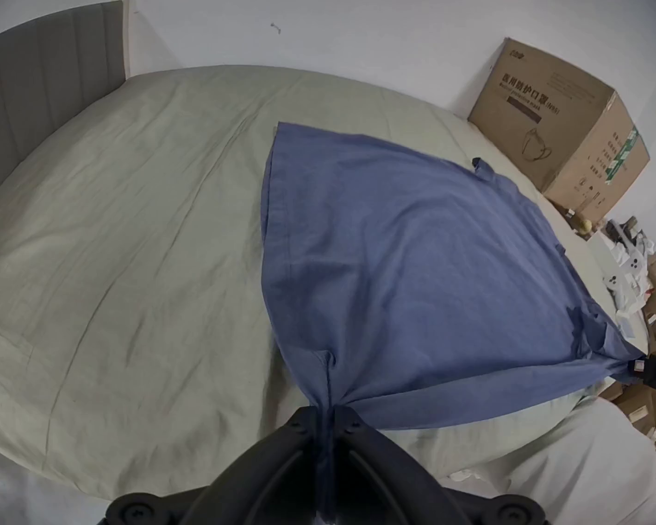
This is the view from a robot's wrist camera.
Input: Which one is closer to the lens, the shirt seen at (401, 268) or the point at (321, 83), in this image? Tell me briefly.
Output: The shirt seen at (401, 268) is nearer the lens.
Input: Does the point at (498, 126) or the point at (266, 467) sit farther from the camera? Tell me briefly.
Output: The point at (498, 126).
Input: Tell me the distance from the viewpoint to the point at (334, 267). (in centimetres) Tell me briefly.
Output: Around 23.4 cm.
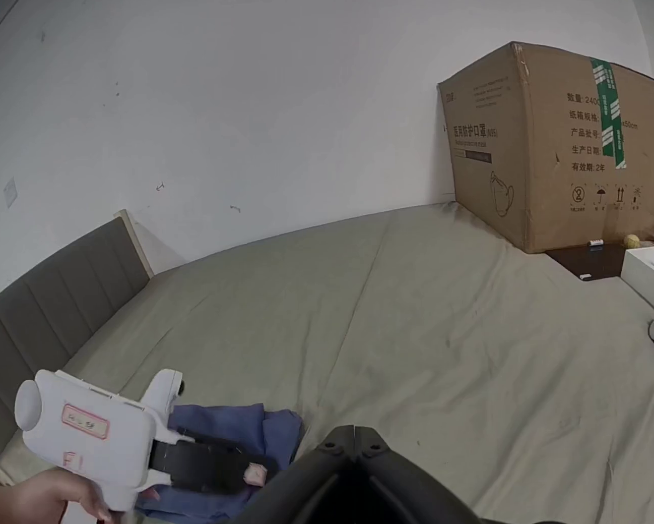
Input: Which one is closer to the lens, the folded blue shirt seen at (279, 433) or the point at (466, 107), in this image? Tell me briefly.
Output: The folded blue shirt seen at (279, 433) is nearer the lens.
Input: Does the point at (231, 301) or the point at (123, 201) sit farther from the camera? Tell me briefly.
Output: The point at (123, 201).
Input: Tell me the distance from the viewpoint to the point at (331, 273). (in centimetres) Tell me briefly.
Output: Around 71.2 cm.
